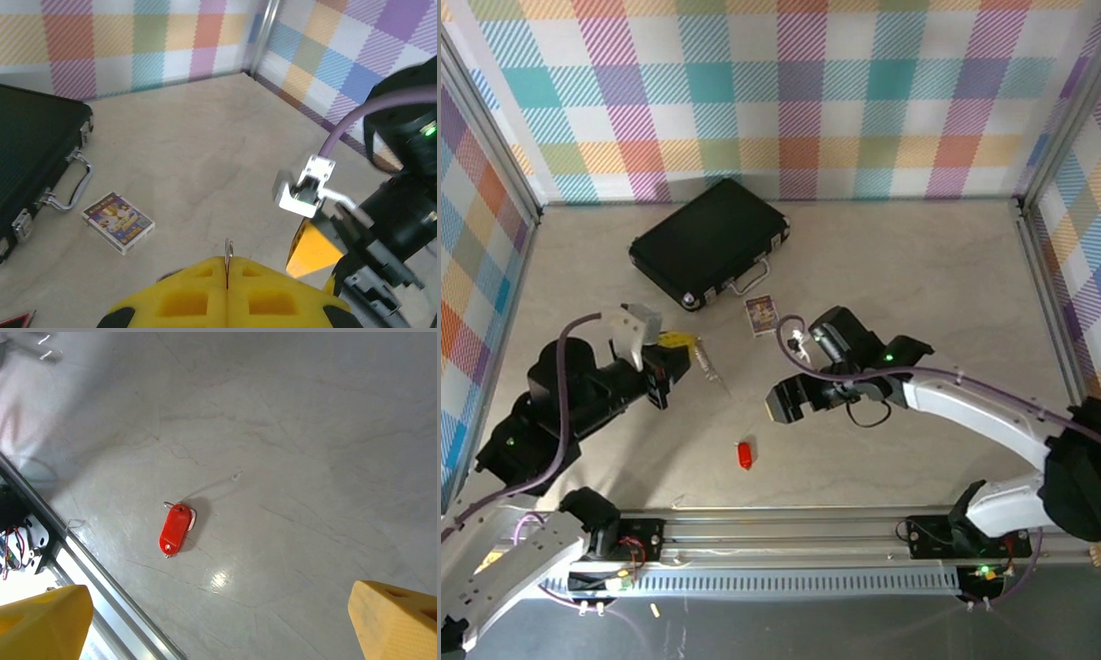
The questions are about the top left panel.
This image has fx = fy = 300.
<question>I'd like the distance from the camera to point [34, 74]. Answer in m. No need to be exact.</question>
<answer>0.58</answer>
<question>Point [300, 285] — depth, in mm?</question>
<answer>72</answer>
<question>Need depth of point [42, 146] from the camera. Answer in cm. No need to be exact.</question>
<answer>43</answer>
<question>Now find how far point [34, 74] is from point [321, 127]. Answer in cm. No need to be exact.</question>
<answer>73</answer>
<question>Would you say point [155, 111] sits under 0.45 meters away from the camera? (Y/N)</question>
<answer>N</answer>
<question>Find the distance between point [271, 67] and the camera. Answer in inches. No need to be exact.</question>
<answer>37</answer>
